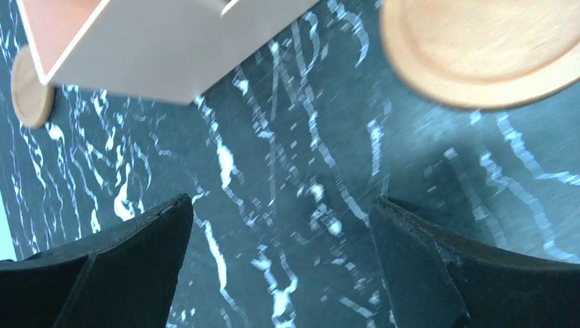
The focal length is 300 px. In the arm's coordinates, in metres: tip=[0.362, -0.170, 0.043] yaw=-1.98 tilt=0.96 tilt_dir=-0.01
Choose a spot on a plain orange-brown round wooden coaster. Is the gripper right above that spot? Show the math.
Plain orange-brown round wooden coaster: pixel (33, 95)
Where the gripper would land: (303, 196)
Error right in the image ≈ -0.324 m
Error up in the image ≈ 0.092 m
Image right, in the arm's axes = (cos(yaw), sin(yaw)) = (cos(-1.98), sin(-1.98)) = (-0.398, -0.917)
Image up, in the arm's axes = (-sin(yaw), cos(yaw)) = (0.917, -0.398)
Move = error right · image right + error up · image up = -0.324 · (-0.398, -0.917) + 0.092 · (0.917, -0.398) = (0.213, 0.260) m
Goal = tip + move = (0.362, -0.170) + (0.213, 0.260) = (0.575, 0.090) m
Distance to move = √(0.213² + 0.260²) = 0.336 m
Lined up (within 0.02 m)? 0.336 ≥ 0.02, so no
